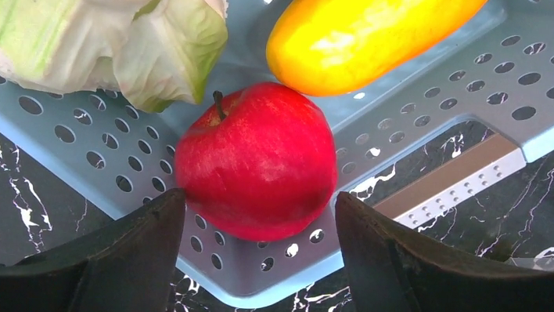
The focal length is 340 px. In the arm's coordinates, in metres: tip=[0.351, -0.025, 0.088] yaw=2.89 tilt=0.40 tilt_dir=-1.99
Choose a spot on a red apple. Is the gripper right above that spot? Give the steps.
Red apple: at (256, 161)
Spot straight below the gripper: (258, 197)
Offset right in the picture ≈ -0.001 m
Offset up in the picture ≈ 0.021 m
Picture right, in the arm's axes = (cos(yaw), sin(yaw)) = (cos(2.89), sin(2.89)) = (-0.969, 0.249)
Picture up, in the arm's axes = (-sin(yaw), cos(yaw)) = (-0.249, -0.969)
Move = offset right · picture right + offset up · picture up = -0.001 · (-0.969, 0.249) + 0.021 · (-0.249, -0.969) = (-0.004, -0.021) m
Target = tip + move = (0.351, -0.025) + (-0.004, -0.021) = (0.347, -0.046) m
Length of the move = √((-0.004)² + (-0.021)²) = 0.021 m
Lined up (within 0.02 m)? 0.021 ≥ 0.02, so no
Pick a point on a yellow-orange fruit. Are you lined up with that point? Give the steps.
Yellow-orange fruit: at (375, 19)
Spot straight below the gripper: (258, 197)
Offset right in the picture ≈ 0.046 m
Offset up in the picture ≈ 0.072 m
Picture right, in the arm's axes = (cos(yaw), sin(yaw)) = (cos(2.89), sin(2.89)) = (-0.969, 0.249)
Picture up, in the arm's axes = (-sin(yaw), cos(yaw)) = (-0.249, -0.969)
Move = offset right · picture right + offset up · picture up = 0.046 · (-0.969, 0.249) + 0.072 · (-0.249, -0.969) = (-0.063, -0.058) m
Target = tip + move = (0.351, -0.025) + (-0.063, -0.058) = (0.288, -0.083) m
Length of the move = √((-0.063)² + (-0.058)²) = 0.086 m
Lined up (within 0.02 m)? 0.086 ≥ 0.02, so no
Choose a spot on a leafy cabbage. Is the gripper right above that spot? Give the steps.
Leafy cabbage: at (95, 28)
Spot straight below the gripper: (258, 197)
Offset right in the picture ≈ -0.048 m
Offset up in the picture ≈ 0.072 m
Picture right, in the arm's axes = (cos(yaw), sin(yaw)) = (cos(2.89), sin(2.89)) = (-0.969, 0.249)
Picture up, in the arm's axes = (-sin(yaw), cos(yaw)) = (-0.249, -0.969)
Move = offset right · picture right + offset up · picture up = -0.048 · (-0.969, 0.249) + 0.072 · (-0.249, -0.969) = (0.029, -0.082) m
Target = tip + move = (0.351, -0.025) + (0.029, -0.082) = (0.380, -0.107) m
Length of the move = √(0.029² + (-0.082)²) = 0.087 m
Lined up (within 0.02 m)? 0.087 ≥ 0.02, so no
